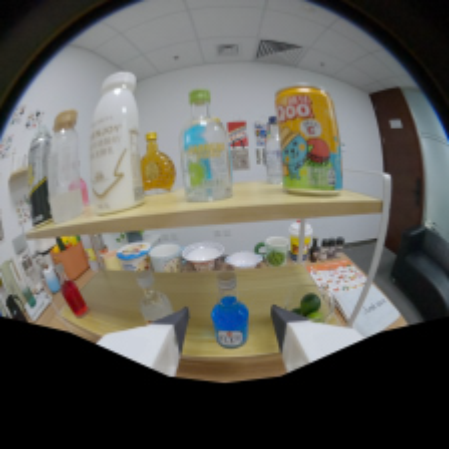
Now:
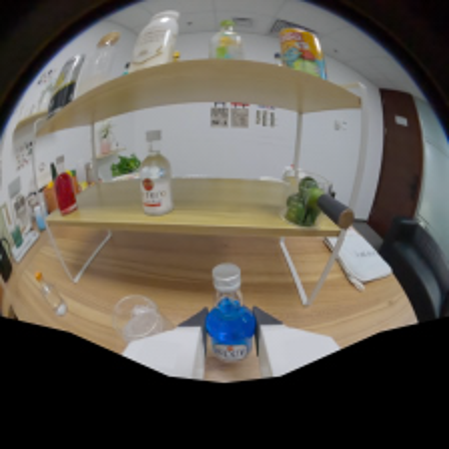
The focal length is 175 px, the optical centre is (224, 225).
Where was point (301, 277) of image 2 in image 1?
hidden
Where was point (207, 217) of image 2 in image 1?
[212, 344]
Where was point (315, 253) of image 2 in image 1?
hidden
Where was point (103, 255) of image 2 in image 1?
hidden
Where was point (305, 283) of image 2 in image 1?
hidden
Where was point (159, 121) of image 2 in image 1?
hidden
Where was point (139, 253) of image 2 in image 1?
hidden
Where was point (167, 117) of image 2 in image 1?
hidden
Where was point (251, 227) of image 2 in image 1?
[253, 354]
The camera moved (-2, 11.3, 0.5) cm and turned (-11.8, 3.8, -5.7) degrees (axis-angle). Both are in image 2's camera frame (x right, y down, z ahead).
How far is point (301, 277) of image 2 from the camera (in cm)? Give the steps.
Same point in image 1: hidden, so can't triangulate
Depth ≈ 32.7 cm
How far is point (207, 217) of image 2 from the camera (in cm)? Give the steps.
Same point in image 1: (212, 344)
Lens distortion: too large to triangulate
Depth ≈ 19.8 cm
